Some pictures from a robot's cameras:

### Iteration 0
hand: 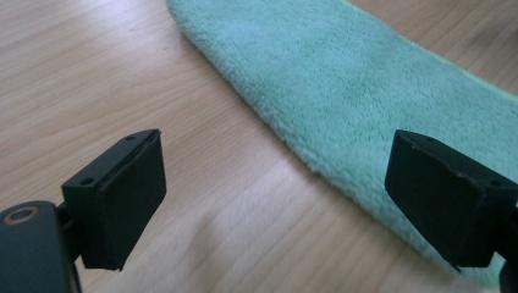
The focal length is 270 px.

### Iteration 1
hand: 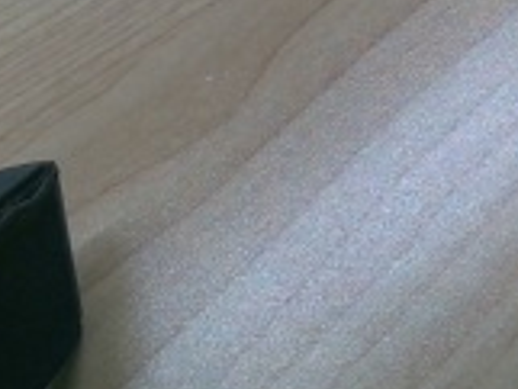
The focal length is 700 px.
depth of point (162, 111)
112 millimetres
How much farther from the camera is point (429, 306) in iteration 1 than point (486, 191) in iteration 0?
31 millimetres
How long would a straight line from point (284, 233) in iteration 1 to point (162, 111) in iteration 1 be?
28 millimetres
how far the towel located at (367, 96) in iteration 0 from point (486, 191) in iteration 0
109 millimetres
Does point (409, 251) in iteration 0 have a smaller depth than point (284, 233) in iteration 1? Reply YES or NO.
NO
